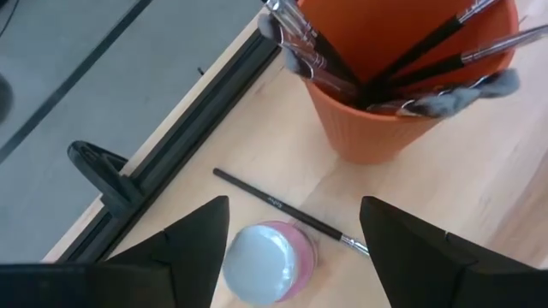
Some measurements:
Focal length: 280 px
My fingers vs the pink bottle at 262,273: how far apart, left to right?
Left by 1.4 centimetres
